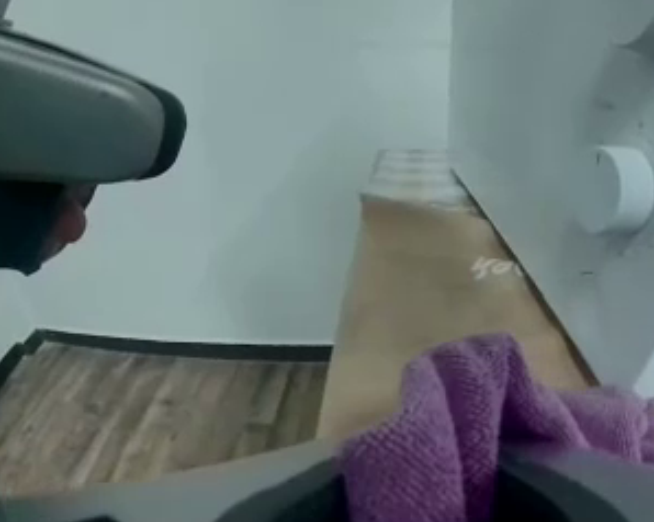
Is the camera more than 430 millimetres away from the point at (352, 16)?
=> yep
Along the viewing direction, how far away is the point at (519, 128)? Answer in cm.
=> 21.0 centimetres
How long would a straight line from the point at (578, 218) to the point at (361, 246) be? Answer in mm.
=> 222 millimetres
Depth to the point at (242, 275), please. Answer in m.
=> 1.075 metres
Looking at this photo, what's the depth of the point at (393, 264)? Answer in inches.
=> 11.3 inches
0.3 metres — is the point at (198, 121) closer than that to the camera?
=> nope
